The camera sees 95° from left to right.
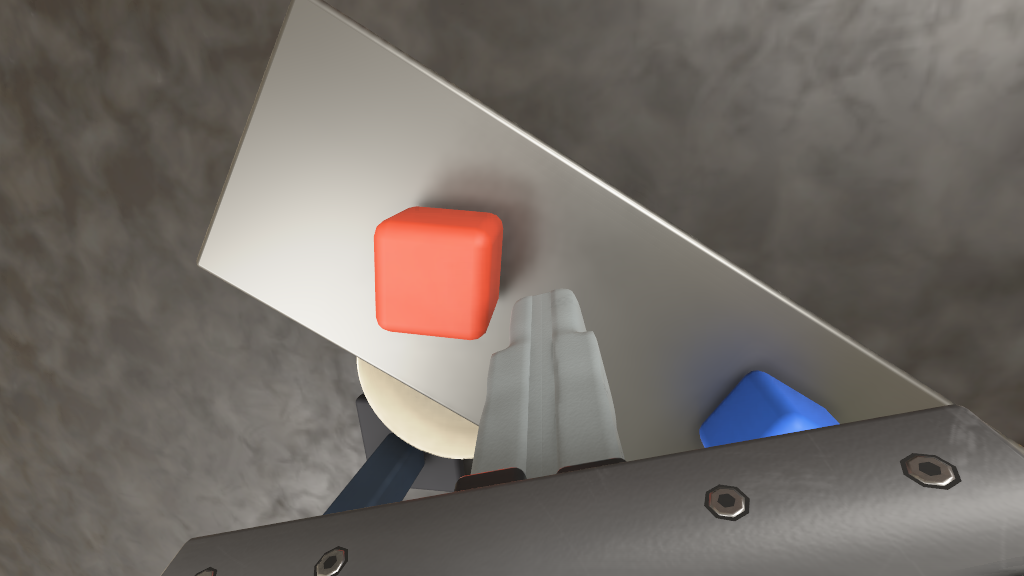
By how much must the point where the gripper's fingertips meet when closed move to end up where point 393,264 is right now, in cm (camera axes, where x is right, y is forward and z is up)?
(-5.3, 0.9, 1.8)

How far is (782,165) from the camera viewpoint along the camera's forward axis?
281mm

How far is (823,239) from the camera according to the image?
0.287m

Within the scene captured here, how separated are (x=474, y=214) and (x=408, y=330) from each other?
2.02 inches

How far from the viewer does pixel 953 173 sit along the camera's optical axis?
0.263 m

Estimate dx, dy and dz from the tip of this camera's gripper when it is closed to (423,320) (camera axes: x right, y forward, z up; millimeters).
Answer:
(-44, 15, -1)

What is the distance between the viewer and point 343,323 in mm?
218

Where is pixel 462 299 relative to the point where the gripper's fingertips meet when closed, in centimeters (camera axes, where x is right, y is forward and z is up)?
(-2.9, 1.1, 0.6)

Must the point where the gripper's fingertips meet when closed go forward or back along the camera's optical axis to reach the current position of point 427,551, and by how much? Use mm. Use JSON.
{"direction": "back", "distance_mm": 93}

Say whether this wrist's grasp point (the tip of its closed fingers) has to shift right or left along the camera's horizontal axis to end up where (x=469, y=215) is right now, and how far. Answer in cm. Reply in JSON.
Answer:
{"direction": "left", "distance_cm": 2.9}

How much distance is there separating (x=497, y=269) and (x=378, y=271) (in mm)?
46

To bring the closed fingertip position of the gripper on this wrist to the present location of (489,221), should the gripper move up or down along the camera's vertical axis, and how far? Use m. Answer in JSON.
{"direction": "up", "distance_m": 0.035}

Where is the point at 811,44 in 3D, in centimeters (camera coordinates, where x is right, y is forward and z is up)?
(16.7, 26.1, 13.6)

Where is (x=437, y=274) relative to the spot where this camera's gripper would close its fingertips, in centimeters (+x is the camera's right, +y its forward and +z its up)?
(-3.8, 0.9, 1.5)

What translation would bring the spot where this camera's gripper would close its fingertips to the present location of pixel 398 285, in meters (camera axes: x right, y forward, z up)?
(-0.052, 0.012, 0.011)

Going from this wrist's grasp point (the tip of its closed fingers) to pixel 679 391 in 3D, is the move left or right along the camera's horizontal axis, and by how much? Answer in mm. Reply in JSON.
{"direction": "right", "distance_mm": 63}

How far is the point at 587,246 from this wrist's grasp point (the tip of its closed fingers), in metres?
0.055

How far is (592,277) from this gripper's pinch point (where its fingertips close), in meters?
0.054

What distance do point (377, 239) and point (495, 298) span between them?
0.171 feet

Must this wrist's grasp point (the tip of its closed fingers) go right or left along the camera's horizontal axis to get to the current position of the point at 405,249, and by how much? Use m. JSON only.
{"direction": "left", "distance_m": 0.048}
